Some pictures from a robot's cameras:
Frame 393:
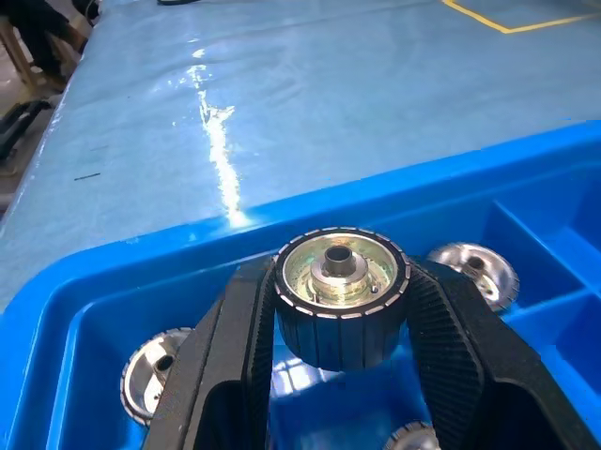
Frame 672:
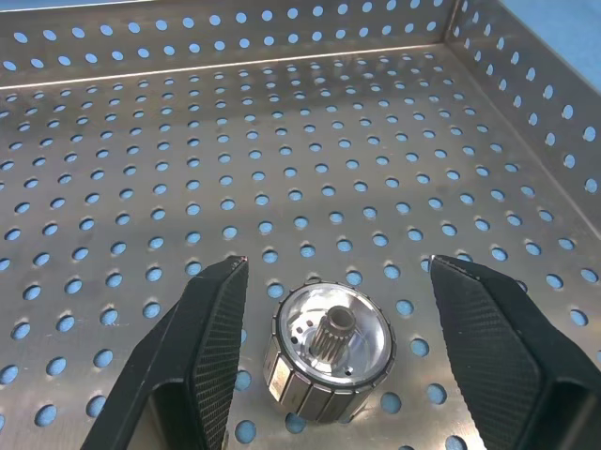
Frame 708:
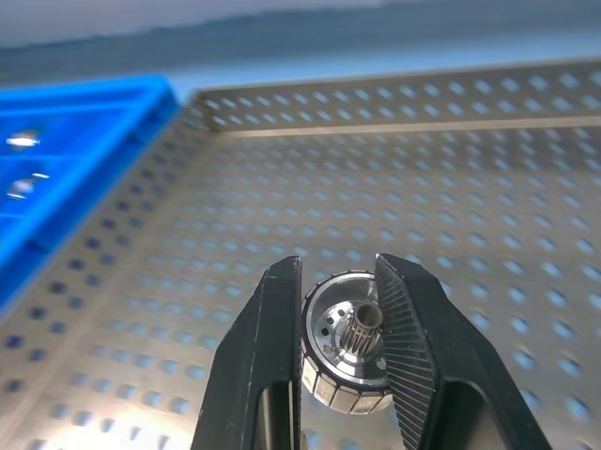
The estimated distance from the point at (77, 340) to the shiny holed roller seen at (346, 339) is 184 mm.
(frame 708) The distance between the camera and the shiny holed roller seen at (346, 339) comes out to 99 mm.
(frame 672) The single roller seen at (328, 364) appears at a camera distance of 121 mm.
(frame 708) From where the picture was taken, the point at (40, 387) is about 198 mm away.
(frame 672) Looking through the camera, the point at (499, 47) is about 243 mm away.
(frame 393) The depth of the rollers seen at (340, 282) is 86 mm.
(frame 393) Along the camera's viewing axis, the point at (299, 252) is 99 mm out.
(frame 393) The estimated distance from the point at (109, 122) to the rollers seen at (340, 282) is 338 mm.
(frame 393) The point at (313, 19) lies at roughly 502 mm from the camera.
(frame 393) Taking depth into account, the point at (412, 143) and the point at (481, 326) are 230 mm apart.
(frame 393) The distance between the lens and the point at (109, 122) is 347 mm.
